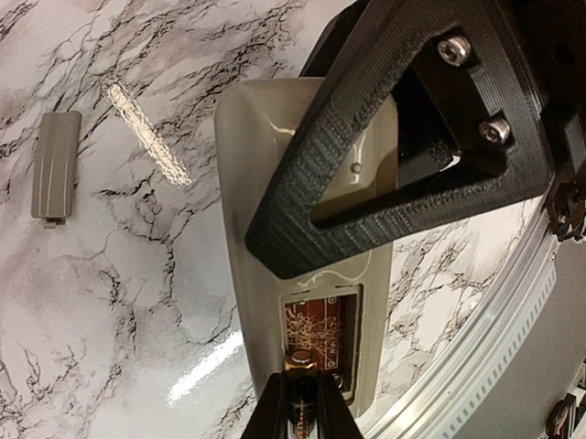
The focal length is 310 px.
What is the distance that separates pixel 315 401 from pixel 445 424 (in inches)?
10.28

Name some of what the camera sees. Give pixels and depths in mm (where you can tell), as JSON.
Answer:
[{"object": "gold-tipped battery", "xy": [303, 363], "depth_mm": 87}, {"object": "remote control", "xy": [242, 246]}]

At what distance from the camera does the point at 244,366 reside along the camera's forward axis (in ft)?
0.552

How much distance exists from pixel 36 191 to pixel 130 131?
0.194ft

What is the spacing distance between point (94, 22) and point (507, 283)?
39.1 cm

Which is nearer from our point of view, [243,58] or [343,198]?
[343,198]

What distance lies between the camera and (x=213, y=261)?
0.520 feet

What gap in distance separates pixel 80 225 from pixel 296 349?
0.408ft

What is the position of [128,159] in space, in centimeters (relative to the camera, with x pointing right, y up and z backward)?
(-8.6, 3.4, -13.9)

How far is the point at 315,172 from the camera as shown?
0.064m

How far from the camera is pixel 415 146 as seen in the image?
3.94 inches

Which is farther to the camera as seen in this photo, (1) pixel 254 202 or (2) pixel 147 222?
(2) pixel 147 222

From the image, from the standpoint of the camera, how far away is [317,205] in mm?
71

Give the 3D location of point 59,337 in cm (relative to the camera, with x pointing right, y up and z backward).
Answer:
(-13.3, -6.2, -12.8)

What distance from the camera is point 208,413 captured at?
6.36 inches

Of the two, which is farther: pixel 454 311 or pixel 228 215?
pixel 454 311

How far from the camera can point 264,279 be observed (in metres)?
0.081

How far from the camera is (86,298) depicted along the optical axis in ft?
0.441
